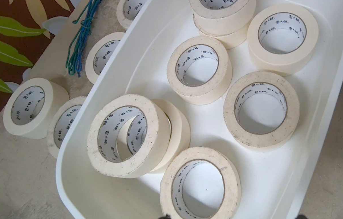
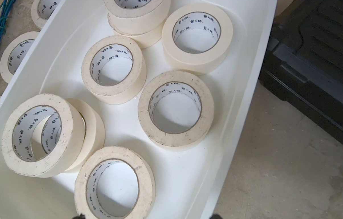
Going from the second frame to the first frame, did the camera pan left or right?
left
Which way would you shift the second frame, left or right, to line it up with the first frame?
right
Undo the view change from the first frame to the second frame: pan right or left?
left
